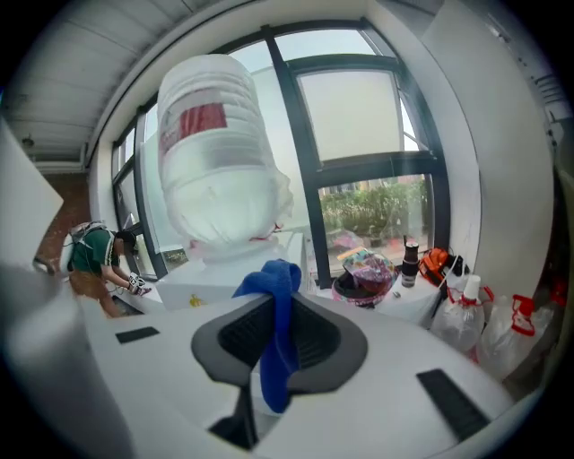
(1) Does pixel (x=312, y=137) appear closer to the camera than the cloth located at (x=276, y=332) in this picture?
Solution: no
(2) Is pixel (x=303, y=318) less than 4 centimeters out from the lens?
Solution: no
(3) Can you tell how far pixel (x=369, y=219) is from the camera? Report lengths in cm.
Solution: 91.1
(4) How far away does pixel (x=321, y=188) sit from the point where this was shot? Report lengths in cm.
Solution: 75.3
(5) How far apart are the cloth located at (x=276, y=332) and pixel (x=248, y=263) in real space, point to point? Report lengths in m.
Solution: 0.137
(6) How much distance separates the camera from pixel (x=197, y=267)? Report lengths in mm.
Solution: 234
